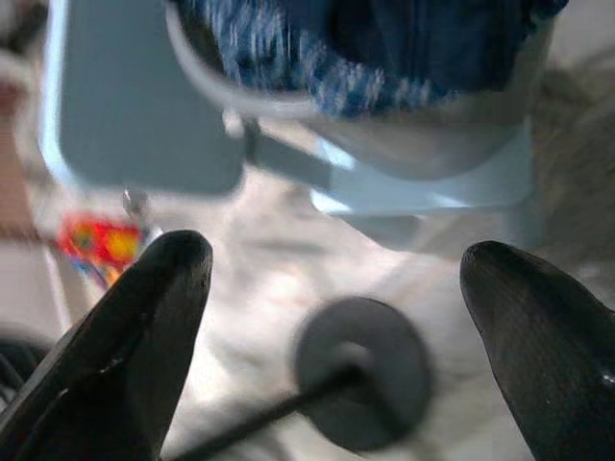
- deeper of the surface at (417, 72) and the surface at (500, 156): surface at (500, 156)
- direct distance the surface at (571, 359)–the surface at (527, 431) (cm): 2.1
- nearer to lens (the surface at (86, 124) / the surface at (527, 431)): surface at (527, 431)
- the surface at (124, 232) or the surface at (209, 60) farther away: surface at (124, 232)
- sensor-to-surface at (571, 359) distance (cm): 6.1
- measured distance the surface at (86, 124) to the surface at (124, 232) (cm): 85.2
